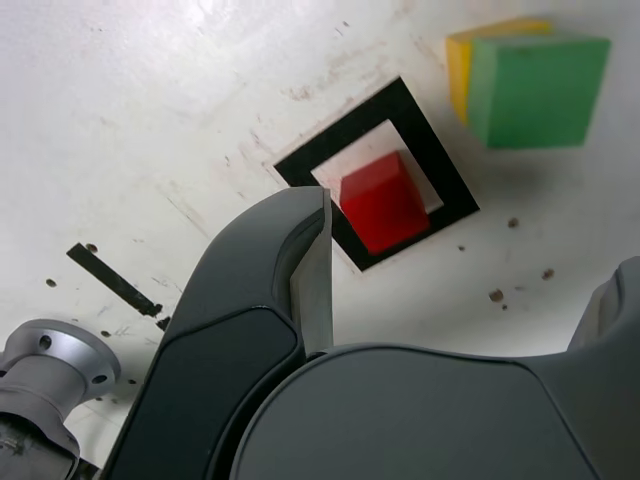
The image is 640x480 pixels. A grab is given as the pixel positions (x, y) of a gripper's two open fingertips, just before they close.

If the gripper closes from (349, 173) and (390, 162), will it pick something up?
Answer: No

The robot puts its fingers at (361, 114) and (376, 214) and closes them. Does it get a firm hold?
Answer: No

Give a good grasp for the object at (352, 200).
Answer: [[326, 217], [442, 160]]

